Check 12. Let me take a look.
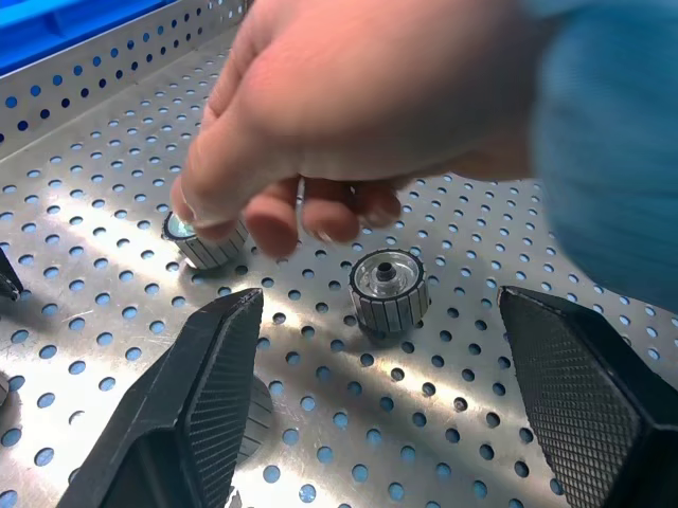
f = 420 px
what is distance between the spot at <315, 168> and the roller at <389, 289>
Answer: Best guess: 11.4 cm.
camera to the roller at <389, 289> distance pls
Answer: 19.5 cm.
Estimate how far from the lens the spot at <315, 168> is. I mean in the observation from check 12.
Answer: Around 9.1 cm.
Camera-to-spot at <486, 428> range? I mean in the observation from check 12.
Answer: It's roughly 18.6 cm from the lens.
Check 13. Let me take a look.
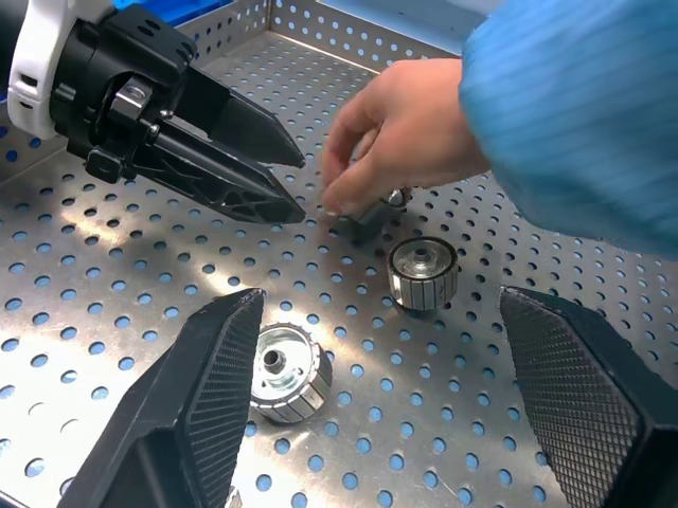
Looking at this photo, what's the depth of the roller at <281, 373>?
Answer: It's about 17.4 cm away.
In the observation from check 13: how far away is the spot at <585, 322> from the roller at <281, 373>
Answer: Roughly 12.5 cm.
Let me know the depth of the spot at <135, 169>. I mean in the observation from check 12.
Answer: Close to 26.4 cm.
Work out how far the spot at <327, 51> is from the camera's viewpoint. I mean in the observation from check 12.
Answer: 7.4 cm from the camera.
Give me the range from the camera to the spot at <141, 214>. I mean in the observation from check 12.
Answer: Looks like 24.0 cm.
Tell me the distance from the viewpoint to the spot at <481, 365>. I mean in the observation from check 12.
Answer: 20.5 cm, roughly.
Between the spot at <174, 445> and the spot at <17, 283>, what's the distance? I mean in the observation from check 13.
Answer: Straight line: 19.3 cm.
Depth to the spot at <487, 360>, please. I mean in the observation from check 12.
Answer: It's roughly 20.7 cm from the lens.
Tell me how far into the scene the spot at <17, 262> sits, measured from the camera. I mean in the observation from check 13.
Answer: 20.6 cm, roughly.
